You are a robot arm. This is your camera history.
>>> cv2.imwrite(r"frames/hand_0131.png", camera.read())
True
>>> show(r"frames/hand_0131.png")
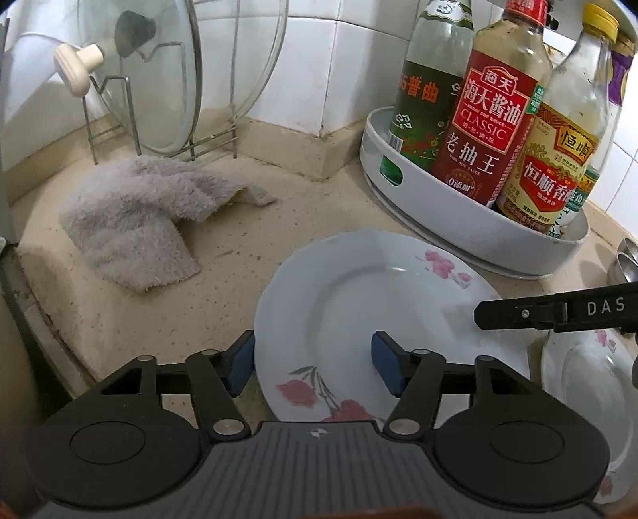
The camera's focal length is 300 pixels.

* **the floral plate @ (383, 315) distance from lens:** 17.4cm
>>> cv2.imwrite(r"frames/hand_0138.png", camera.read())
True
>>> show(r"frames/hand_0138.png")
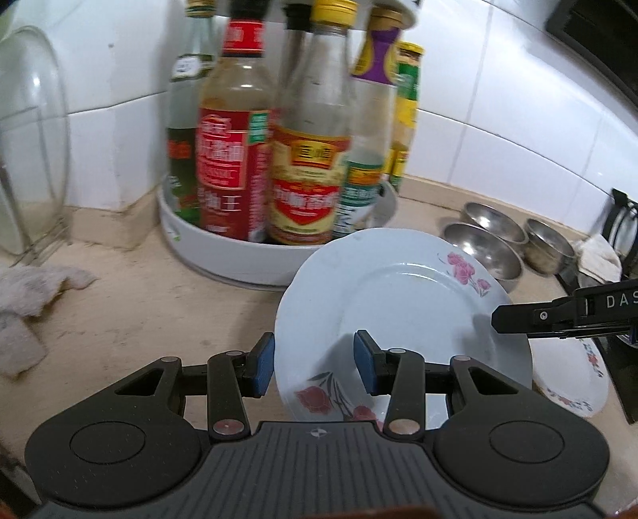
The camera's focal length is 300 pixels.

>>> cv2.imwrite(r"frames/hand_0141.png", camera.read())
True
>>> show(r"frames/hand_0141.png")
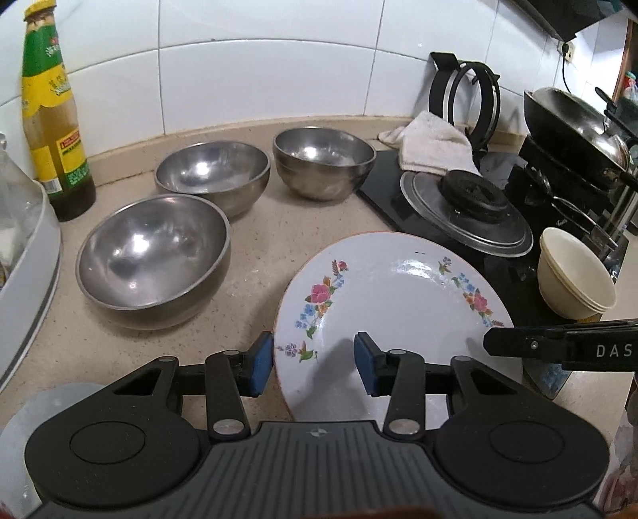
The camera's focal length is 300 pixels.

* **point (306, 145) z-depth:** 33.5cm
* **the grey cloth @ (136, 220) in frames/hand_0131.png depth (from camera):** 18.3cm
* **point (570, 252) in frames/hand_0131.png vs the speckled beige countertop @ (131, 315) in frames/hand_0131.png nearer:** the speckled beige countertop @ (131, 315) in frames/hand_0131.png
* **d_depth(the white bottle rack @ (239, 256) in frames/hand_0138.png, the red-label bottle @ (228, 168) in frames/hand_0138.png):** 4.3cm
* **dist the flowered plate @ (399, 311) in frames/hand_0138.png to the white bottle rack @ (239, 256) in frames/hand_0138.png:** 14.6cm
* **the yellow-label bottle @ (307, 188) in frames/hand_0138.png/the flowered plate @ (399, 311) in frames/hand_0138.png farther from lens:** the yellow-label bottle
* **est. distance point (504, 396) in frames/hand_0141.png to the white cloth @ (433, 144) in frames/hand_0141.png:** 47.9cm
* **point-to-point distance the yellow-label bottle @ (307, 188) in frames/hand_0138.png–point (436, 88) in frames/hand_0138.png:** 36.7cm
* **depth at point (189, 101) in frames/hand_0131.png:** 18.9cm
